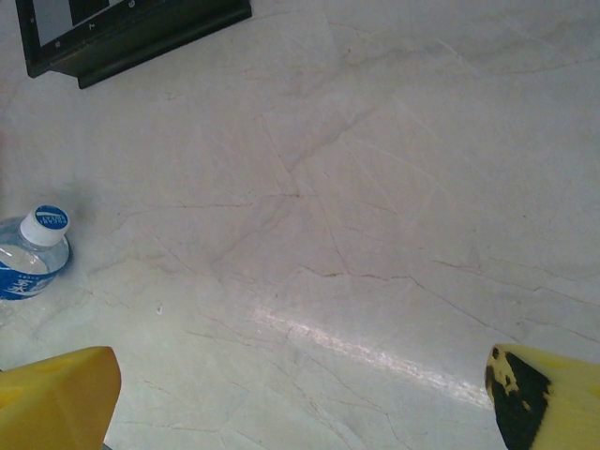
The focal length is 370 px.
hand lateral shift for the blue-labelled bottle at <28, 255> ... 225 mm left
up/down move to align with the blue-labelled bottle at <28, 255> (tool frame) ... 83 mm down
